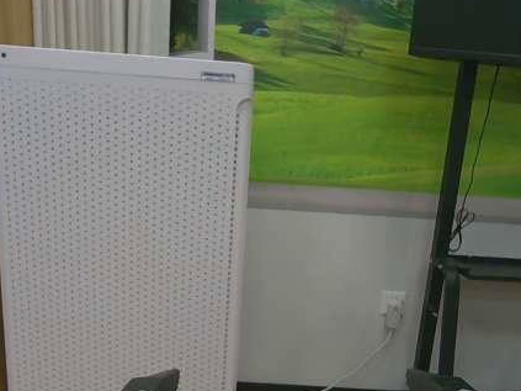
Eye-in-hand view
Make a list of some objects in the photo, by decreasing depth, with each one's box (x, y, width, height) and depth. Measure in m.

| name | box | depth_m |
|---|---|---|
| white wall socket | [379, 290, 27, 26] | 1.679 |
| white power plug | [379, 291, 27, 38] | 1.676 |

